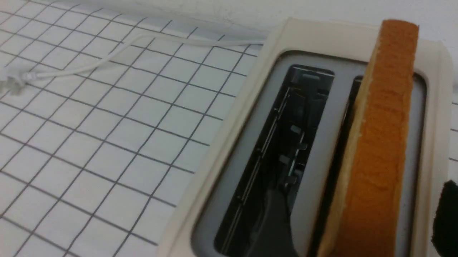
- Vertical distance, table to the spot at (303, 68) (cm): 15.3
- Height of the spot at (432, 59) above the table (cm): 16.2
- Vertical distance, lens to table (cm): 31.7
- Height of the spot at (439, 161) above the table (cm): 15.8
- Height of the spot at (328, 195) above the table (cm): 14.8
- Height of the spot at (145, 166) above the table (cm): 0.0
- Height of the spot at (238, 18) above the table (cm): 3.1
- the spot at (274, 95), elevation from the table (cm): 15.3
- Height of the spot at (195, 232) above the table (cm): 15.8
